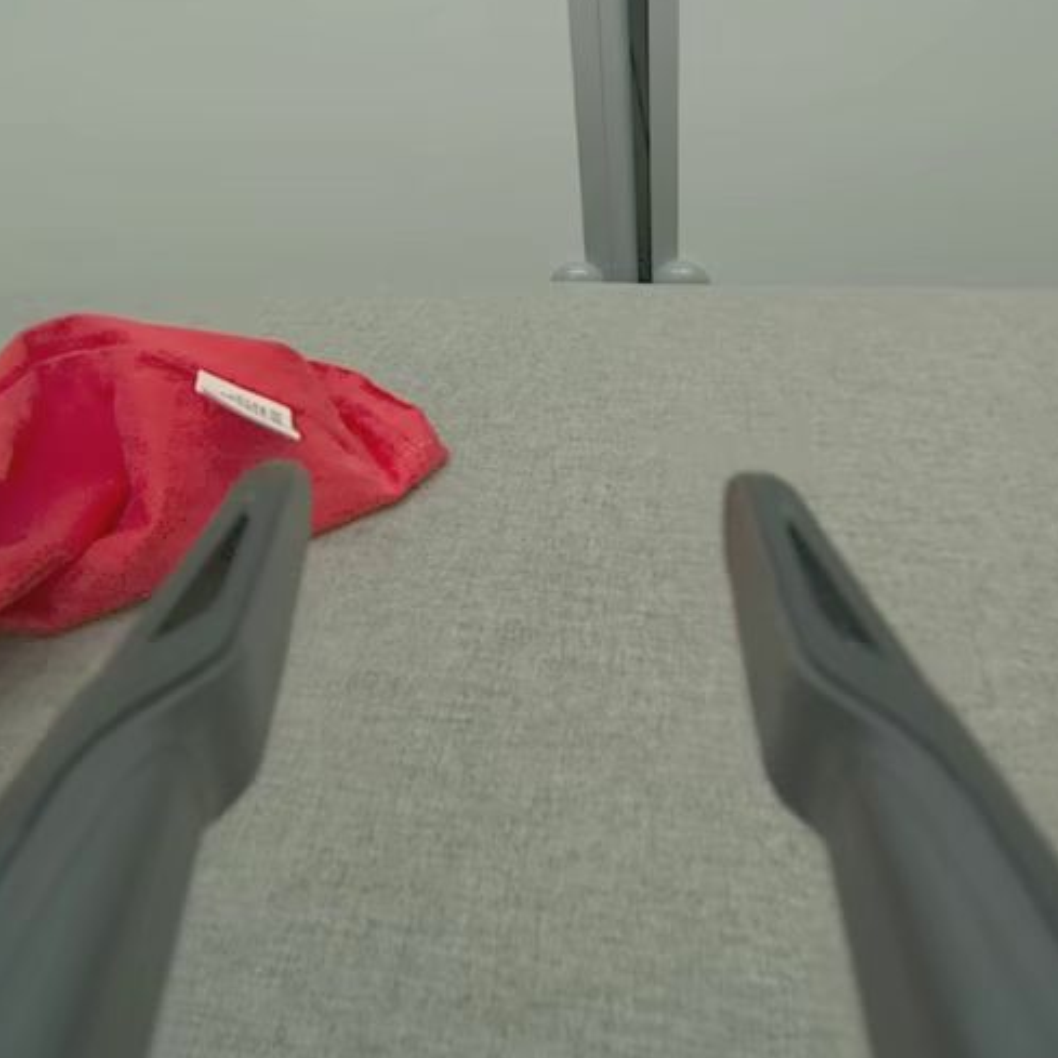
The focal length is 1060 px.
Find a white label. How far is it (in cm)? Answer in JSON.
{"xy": [219, 390], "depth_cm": 26.0}
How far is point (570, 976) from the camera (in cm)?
17.7
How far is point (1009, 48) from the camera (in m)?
0.59
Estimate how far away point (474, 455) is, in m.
0.31
